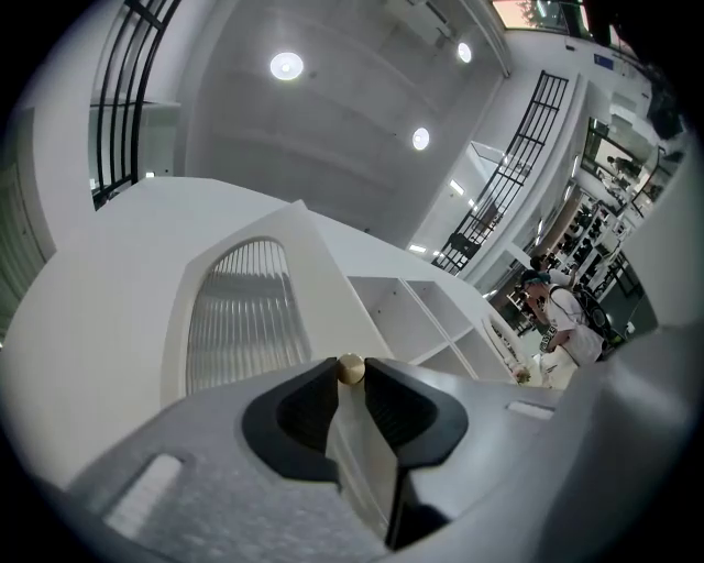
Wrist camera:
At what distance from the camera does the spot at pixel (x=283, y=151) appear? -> Around 314.5 cm.
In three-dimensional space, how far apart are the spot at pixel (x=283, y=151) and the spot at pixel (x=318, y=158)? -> It comes to 87.0 cm.
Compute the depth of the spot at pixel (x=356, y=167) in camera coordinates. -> Depth: 397.6 cm.
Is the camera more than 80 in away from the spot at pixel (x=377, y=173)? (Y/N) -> Y.
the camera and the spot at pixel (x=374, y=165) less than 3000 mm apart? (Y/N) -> N.
